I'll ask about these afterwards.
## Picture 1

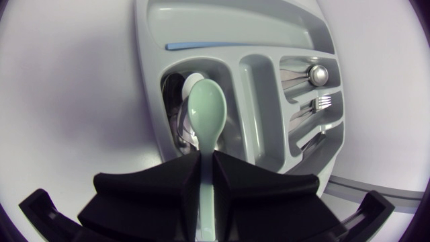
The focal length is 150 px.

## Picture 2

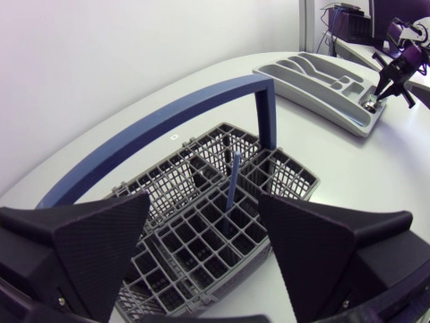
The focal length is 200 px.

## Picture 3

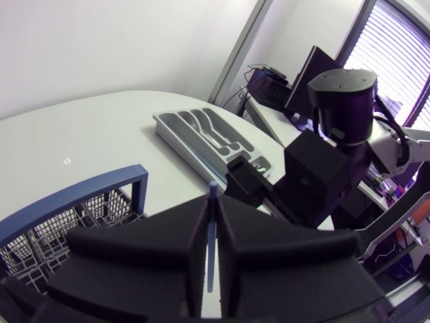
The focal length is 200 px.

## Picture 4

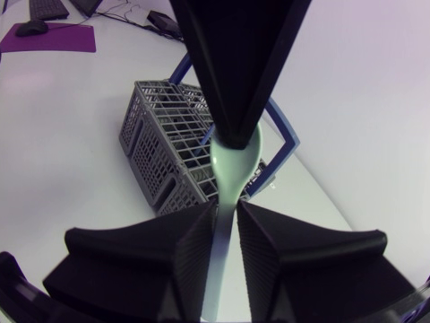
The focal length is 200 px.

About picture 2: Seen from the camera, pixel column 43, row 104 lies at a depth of 406 millimeters.
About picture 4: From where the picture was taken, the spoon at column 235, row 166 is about 95 millimeters away.
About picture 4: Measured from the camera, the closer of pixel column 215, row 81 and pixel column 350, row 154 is pixel column 215, row 81.
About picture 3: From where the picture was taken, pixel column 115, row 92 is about 697 millimeters away.
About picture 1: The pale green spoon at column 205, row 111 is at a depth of 94 millimeters.
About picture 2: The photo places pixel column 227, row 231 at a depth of 172 millimeters.
